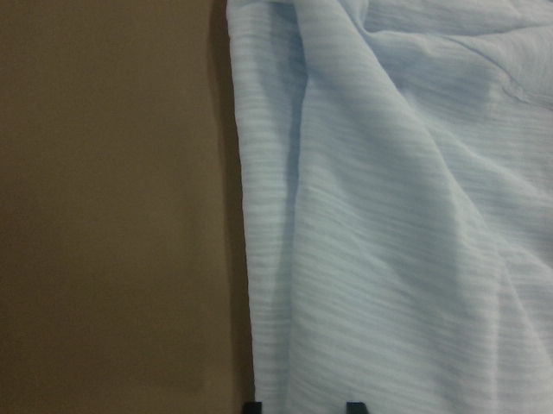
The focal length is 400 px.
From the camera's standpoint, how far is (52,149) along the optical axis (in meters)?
0.176

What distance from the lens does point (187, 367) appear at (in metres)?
0.178

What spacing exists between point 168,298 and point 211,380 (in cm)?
4.1

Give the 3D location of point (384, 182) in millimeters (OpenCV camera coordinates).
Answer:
(48, -12, 178)

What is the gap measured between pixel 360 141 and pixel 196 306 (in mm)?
106

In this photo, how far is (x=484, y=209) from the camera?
0.740ft

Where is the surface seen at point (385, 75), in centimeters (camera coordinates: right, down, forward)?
(5.0, -6.1, 18.3)

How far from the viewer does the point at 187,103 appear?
19.5 centimetres

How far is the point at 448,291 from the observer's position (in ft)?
0.549

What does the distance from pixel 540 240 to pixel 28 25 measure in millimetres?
288

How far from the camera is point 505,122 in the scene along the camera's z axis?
243 mm

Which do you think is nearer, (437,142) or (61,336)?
(61,336)

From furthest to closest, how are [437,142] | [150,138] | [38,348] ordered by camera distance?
[437,142]
[150,138]
[38,348]

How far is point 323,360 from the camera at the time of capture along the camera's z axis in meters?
0.158

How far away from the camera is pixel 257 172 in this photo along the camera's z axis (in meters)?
0.189

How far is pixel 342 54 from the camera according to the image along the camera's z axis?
0.182m

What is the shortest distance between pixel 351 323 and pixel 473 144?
0.139 meters

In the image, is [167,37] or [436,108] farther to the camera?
[436,108]

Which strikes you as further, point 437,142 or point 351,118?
point 437,142

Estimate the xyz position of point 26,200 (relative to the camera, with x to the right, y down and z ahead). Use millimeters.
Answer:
(-106, -4, 170)

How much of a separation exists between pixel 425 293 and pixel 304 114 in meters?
0.099

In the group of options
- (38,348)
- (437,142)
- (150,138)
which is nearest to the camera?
(38,348)

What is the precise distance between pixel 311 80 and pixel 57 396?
178mm
